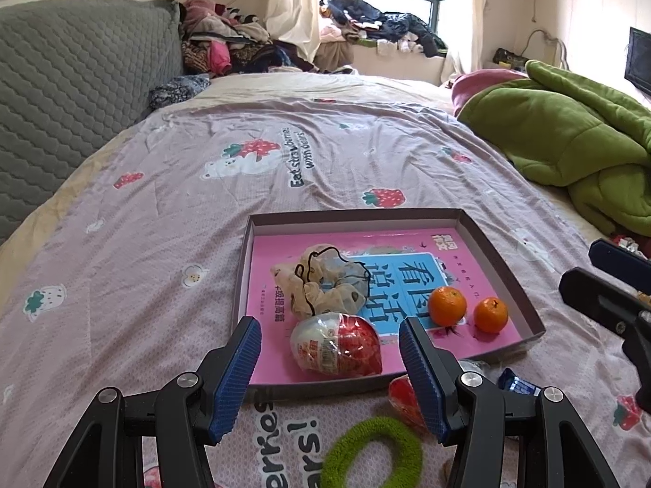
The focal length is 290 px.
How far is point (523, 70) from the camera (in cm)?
205.0
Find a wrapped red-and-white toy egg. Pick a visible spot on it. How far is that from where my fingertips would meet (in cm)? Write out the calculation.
Where the fingertips would meet: pixel (332, 322), depth ≈ 13.1 cm
Wrapped red-and-white toy egg: pixel (338, 346), depth ≈ 20.7 cm
Forward = object depth − fingertip depth = 20.7 − 13.1 = 7.6 cm
Right of the fingertips ≈ 0.4 cm
Down from the fingertips ≈ 3.9 cm
Straight-line distance = √(forward² + right² + down²) = √(7.6² + 0.4² + 3.9²) = 8.6 cm
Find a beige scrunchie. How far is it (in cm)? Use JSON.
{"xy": [323, 282], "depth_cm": 28.1}
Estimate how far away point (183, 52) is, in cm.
126.8
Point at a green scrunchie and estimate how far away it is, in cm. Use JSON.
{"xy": [371, 466], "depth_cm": 16.8}
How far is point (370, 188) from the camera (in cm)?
48.2
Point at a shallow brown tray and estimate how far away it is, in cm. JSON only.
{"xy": [494, 257], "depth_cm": 32.9}
